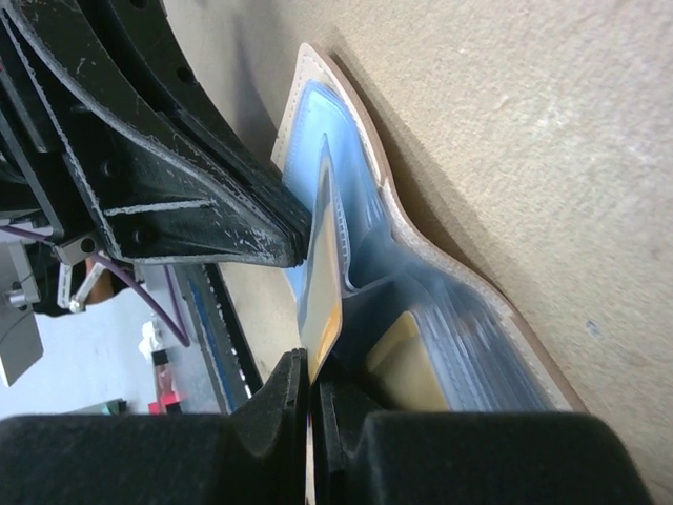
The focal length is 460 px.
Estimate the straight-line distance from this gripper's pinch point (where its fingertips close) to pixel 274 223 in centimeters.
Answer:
4.9

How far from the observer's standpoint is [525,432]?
3.4 centimetres

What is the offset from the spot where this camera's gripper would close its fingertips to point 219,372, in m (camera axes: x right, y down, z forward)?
(-0.093, 0.067, 0.244)

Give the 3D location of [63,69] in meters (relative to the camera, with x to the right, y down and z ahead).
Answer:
(-0.088, -0.059, 0.143)

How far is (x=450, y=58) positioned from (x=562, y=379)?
7.0 centimetres

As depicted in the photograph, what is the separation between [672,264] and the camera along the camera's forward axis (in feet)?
0.23

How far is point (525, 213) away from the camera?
0.297 ft

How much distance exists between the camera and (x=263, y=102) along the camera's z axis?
7.82 inches

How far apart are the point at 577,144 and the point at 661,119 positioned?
1.3 centimetres

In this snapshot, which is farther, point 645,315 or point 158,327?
point 158,327

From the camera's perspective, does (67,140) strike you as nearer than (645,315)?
No

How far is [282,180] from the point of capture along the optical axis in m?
0.18

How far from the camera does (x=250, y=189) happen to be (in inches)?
6.19

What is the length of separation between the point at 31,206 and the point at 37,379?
10.802 ft

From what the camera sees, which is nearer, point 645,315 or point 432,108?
point 645,315

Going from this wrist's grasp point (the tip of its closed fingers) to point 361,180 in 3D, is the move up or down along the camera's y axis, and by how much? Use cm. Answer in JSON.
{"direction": "up", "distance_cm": 5.7}

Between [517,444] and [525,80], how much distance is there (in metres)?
0.07

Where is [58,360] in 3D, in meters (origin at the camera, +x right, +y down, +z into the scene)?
(-1.882, 0.728, 2.973)

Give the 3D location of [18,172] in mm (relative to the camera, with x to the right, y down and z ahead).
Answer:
(-149, -38, 206)

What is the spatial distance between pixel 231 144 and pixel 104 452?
0.14m

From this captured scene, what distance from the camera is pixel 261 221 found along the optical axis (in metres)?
0.15

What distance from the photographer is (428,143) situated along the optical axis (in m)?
0.11

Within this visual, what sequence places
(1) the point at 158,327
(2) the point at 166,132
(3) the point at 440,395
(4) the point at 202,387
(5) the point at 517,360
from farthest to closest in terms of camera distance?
(1) the point at 158,327
(4) the point at 202,387
(2) the point at 166,132
(3) the point at 440,395
(5) the point at 517,360

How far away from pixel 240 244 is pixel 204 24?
16.1 cm

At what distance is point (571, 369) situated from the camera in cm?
8.8

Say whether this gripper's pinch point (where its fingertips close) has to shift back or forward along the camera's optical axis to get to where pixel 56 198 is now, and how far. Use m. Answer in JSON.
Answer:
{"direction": "forward", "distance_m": 0.031}

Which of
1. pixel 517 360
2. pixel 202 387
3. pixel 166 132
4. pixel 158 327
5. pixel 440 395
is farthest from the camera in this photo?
pixel 158 327
